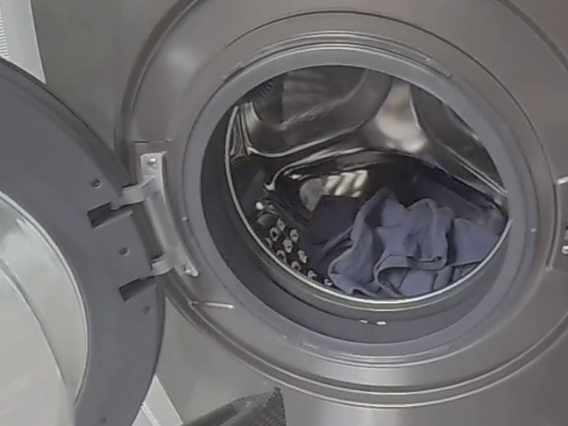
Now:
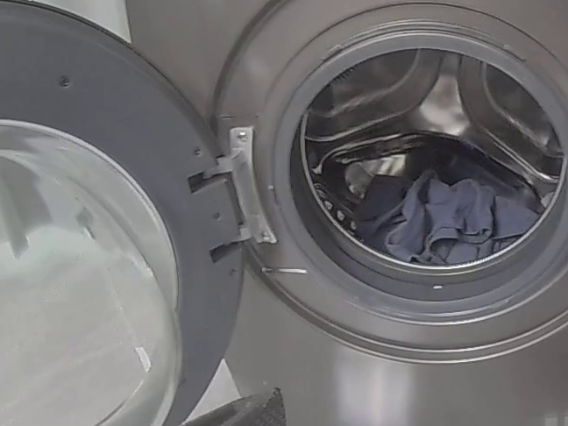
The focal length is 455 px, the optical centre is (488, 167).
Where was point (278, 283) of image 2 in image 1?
[206, 317]
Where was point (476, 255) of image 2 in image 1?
[430, 285]
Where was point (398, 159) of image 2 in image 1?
[358, 176]
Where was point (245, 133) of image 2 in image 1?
[156, 160]
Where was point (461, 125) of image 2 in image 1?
[419, 141]
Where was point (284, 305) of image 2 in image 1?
[213, 340]
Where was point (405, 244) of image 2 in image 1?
[350, 274]
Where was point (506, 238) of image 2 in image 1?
[465, 265]
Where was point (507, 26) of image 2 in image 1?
[431, 36]
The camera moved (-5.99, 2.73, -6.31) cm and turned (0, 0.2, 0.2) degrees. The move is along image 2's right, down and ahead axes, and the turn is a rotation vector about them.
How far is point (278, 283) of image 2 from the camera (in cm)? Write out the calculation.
In image 1: (206, 317)
Lens distortion: too large to triangulate
Depth by eye ≈ 49.0 cm
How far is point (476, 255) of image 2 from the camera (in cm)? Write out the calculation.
In image 1: (430, 285)
Lens distortion: small
Without the rotation = (430, 285) rotated by (0, -0.2, -0.2) degrees = (429, 285)
Disparity in x = 429 − 476 = -47 px
Pixels from centre = 429 − 488 = -59 px
Depth = (focal length × move right − pixels from centre × move ahead) / disparity = (455 × (-5.99) − (-59) × (-6.31)) / (-47) = (-2725.45 − 372.29) / (-47) = -3097.74 / (-47) = 65.9 cm
